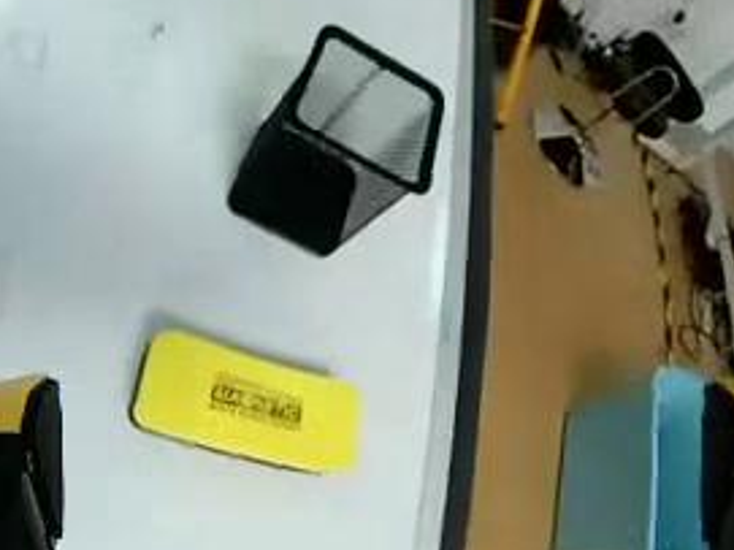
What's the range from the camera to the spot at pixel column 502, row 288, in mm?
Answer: 1581 mm.
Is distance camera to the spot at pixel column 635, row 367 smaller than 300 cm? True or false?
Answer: True.
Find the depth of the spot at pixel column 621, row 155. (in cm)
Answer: 223.3 cm.
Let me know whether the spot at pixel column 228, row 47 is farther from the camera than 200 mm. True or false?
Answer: True.
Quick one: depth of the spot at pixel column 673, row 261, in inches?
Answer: 84.2 in.
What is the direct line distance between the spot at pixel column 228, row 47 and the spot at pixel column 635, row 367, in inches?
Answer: 70.2 in.
